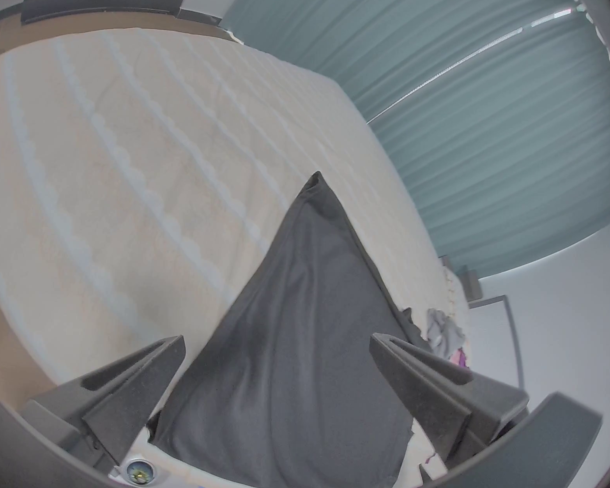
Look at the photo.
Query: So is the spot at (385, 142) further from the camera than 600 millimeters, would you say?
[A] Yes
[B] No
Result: [A]
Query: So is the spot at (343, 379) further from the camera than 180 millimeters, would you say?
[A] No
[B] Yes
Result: [B]
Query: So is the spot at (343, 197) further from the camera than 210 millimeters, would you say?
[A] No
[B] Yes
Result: [B]
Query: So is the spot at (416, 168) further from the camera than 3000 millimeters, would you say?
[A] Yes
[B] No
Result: [B]
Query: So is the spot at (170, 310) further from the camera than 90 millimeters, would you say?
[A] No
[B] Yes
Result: [B]
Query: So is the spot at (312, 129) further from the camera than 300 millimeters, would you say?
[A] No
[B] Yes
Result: [B]
